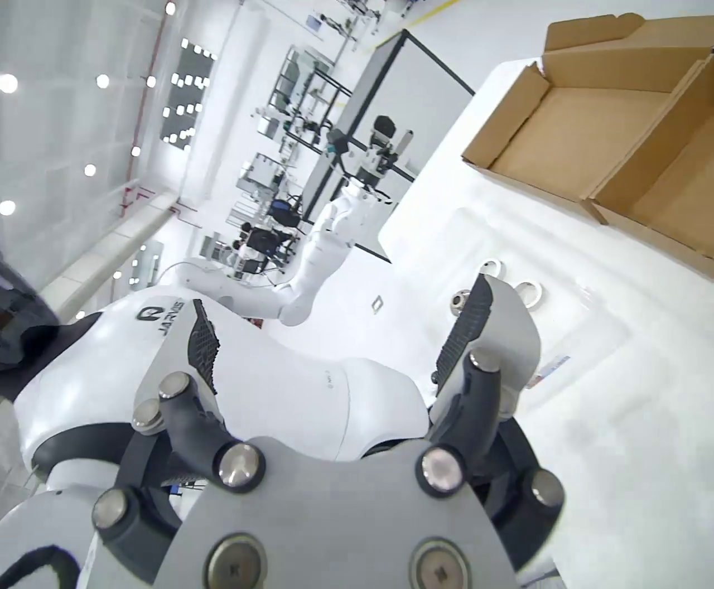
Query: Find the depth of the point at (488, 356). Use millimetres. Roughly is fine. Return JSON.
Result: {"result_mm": 78}
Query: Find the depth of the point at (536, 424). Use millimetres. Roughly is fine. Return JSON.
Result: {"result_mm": 333}
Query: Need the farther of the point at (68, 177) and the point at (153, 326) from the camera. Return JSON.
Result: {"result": "point at (68, 177)"}
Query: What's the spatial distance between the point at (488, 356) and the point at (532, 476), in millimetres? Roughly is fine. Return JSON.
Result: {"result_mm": 32}
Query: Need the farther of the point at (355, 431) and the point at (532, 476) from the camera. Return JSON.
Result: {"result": "point at (355, 431)"}
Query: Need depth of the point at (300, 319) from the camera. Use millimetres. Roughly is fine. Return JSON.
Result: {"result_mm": 765}
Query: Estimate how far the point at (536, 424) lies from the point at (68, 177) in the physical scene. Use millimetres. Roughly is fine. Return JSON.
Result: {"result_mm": 5585}
